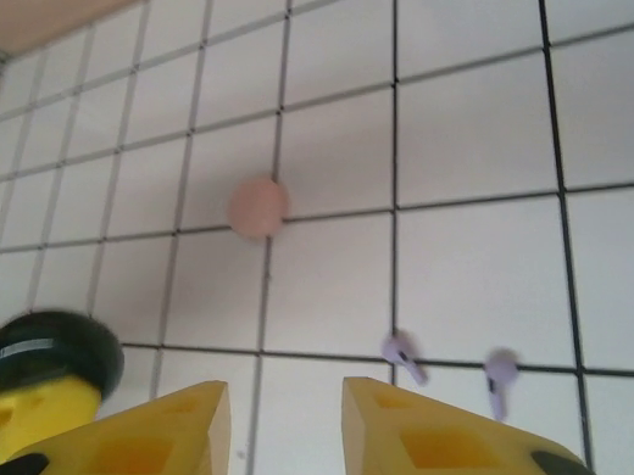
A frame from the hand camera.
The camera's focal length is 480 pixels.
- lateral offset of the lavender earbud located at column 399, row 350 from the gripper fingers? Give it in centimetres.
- right by 7.3 cm
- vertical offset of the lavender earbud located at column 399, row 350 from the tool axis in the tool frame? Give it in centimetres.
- down by 12.6 cm
